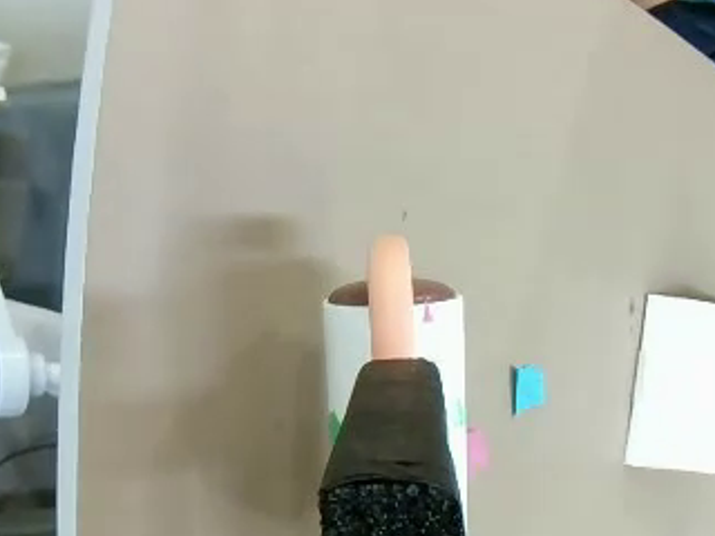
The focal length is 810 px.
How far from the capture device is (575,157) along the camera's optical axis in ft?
1.30

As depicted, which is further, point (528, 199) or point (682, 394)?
point (682, 394)

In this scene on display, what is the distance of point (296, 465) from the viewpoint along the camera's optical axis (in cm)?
29.0

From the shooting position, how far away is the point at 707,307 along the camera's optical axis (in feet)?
1.48

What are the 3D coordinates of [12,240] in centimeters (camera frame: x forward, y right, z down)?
(95.0, -42.8, -4.4)

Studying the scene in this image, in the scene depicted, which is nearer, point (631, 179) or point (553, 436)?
point (553, 436)

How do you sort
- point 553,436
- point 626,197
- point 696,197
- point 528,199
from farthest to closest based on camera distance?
point 696,197
point 626,197
point 553,436
point 528,199

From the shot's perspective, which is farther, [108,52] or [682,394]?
[682,394]

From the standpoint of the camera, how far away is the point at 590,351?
419 mm

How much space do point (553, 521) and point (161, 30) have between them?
1.027ft

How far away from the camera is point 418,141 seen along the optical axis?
321 millimetres

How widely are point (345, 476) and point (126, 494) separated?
152mm

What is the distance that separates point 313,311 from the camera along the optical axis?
291 millimetres

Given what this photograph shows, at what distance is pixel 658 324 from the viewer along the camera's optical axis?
452 millimetres

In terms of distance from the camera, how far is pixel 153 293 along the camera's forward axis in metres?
0.25

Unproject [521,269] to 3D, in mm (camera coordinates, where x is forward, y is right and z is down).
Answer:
(371, 76, 0)

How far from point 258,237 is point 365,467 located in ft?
0.54

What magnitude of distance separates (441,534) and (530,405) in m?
0.28

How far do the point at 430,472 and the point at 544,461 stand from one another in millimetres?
301

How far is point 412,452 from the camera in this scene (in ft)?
0.41

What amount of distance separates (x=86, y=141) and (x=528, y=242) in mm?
215

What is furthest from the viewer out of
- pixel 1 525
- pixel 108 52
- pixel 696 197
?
pixel 1 525

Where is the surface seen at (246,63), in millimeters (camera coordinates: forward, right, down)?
(266, -37, -69)
